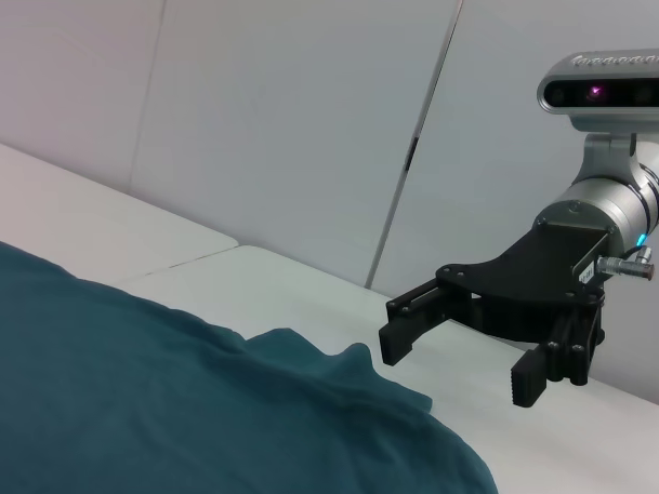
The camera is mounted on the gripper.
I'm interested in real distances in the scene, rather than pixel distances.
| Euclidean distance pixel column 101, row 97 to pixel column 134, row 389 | 603 millimeters. |
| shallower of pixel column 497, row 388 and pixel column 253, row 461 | Pixel column 253, row 461. |
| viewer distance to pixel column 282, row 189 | 870 millimeters. |
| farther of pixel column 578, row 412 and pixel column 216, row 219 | Pixel column 216, row 219. |
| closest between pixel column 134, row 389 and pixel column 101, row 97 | Pixel column 134, row 389. |
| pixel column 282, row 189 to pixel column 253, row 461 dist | 496 millimeters. |
